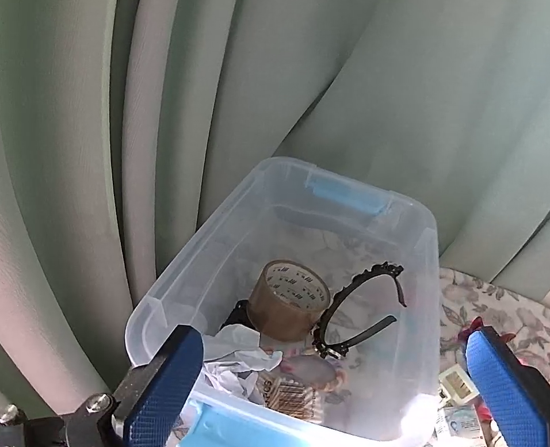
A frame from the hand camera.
Input: Hey, which is nearer the camera, the point at (298, 377) or the point at (497, 371)?
(A) the point at (298, 377)
(B) the point at (497, 371)
Output: (B)
Input: Between the point at (497, 371) and the point at (401, 10), how far is it?
(A) 85.5 centimetres
(B) 127.7 centimetres
(C) 57.2 centimetres
(D) 38.3 centimetres
Output: (D)
Input: camera to the point at (181, 388) distance pls
(A) 2.8 centimetres
(B) 1.5 centimetres
(C) 9.5 centimetres
(D) 5.2 centimetres
Output: (C)
Input: Depth reading at the point at (77, 135)?
(A) 16.2 centimetres
(B) 11.0 centimetres
(C) 23.8 centimetres
(D) 7.5 centimetres
Output: (C)
Input: Estimate depth: the point at (328, 378).
(A) 37.4 centimetres
(B) 25.9 centimetres
(C) 53.9 centimetres
(D) 18.0 centimetres
Output: (A)
